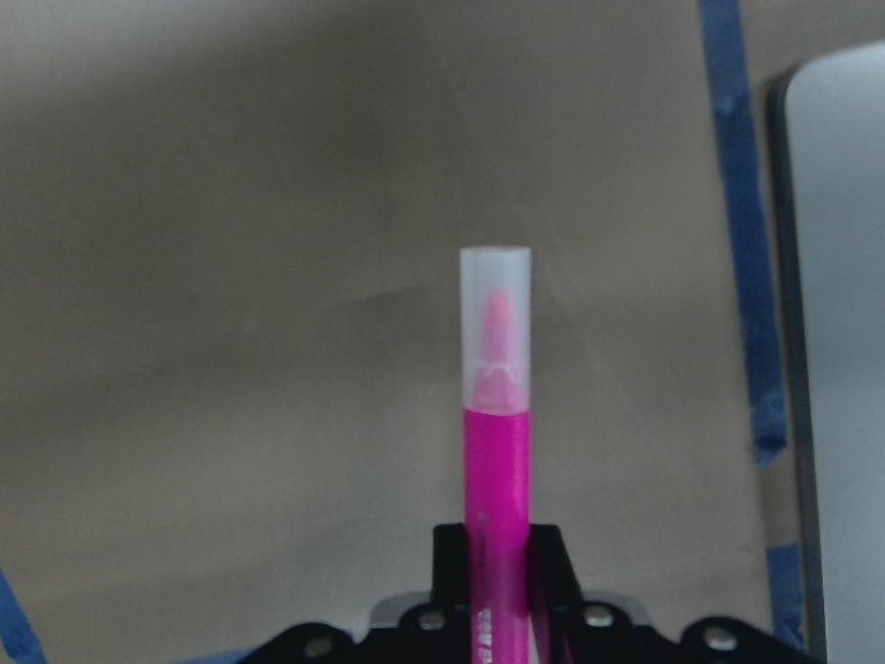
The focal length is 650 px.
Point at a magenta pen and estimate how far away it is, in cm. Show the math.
Location: (495, 273)
Endpoints: (465, 455), (528, 455)
Span in the image = 528 − 465 = 63 px
True span ≈ 1.4 cm
Depth = focal length × true span / span in the image = 650 × 1.4 / 63 = 14.4 cm
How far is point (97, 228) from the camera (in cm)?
16.8
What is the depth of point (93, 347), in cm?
17.9
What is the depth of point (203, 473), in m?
0.20
